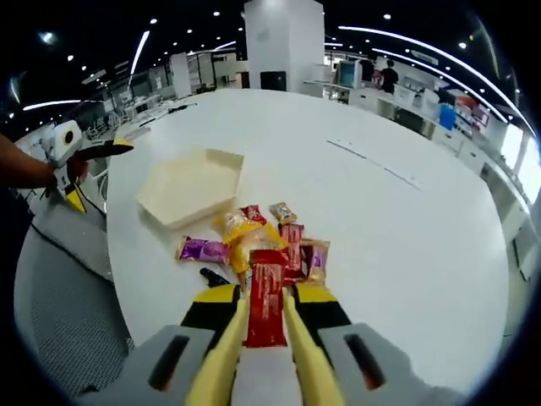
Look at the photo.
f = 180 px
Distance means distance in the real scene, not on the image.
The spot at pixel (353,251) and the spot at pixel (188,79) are 6.615 m apart.
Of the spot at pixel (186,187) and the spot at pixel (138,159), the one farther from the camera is the spot at pixel (138,159).
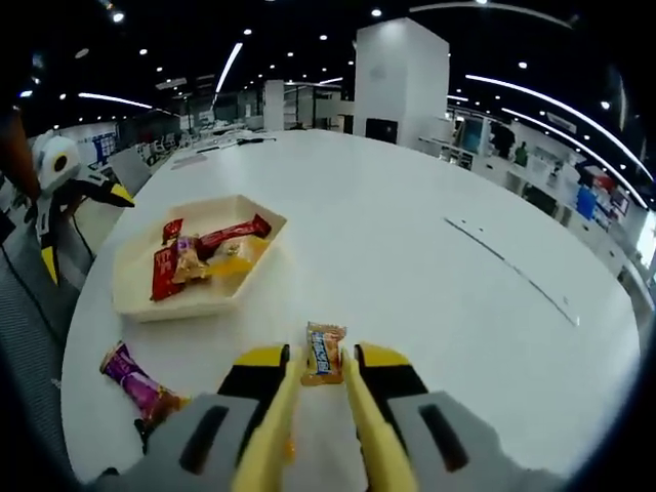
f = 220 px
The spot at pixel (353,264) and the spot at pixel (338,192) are 0.206 m apart.
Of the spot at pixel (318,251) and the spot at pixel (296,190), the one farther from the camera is the spot at pixel (296,190).
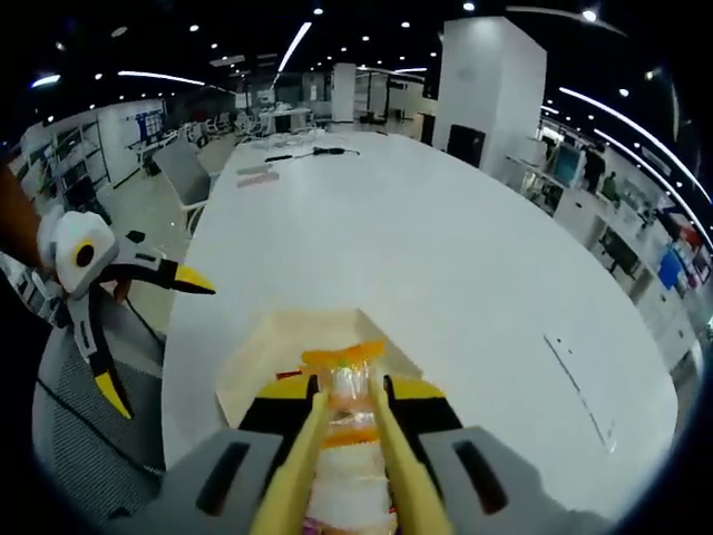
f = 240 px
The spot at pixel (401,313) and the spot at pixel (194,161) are 1.613 m apart.
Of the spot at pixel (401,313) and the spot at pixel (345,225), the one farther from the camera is the spot at pixel (345,225).
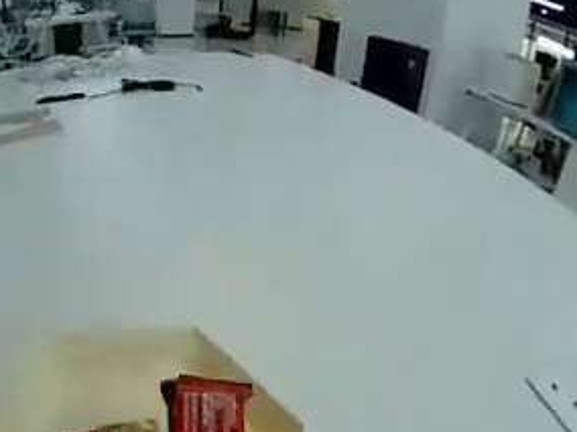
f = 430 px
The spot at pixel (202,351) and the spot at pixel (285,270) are 0.165 m apart.
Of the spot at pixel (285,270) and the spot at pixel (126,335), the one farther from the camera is the spot at pixel (285,270).
